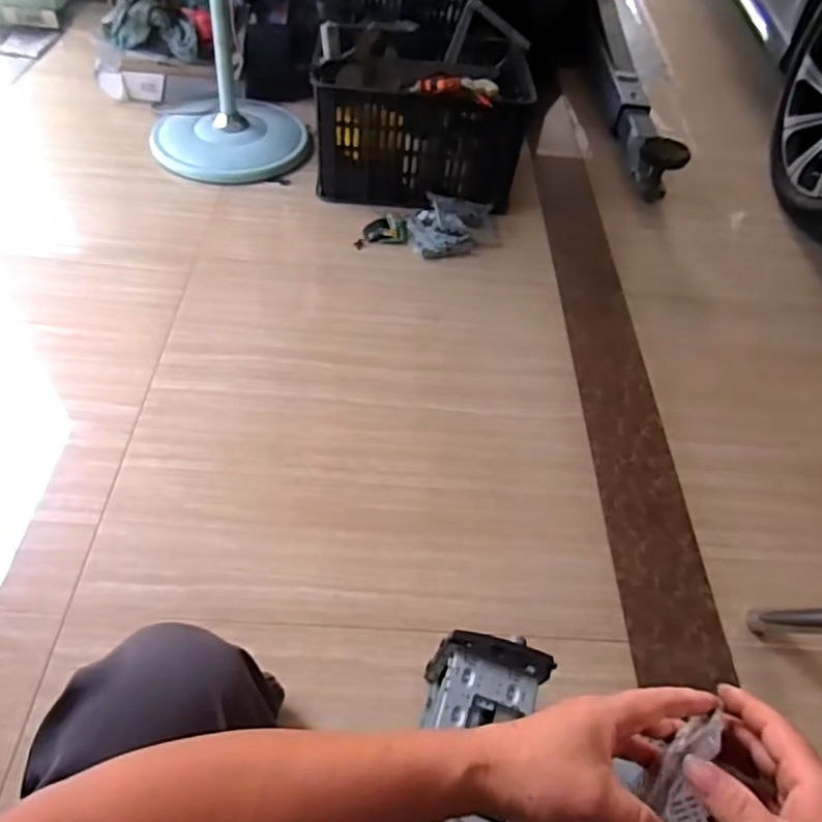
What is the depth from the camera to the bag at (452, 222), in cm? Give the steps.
Edge pixels: (406, 226), (494, 226)
Actual span across the view ≈ 20.9 cm
Span in pixels = 494 − 406 = 88 px
Focal length ≈ 640 px
Depth = focal length × actual span / span in pixels = 640 × 20.9 / 88 = 152.0 cm
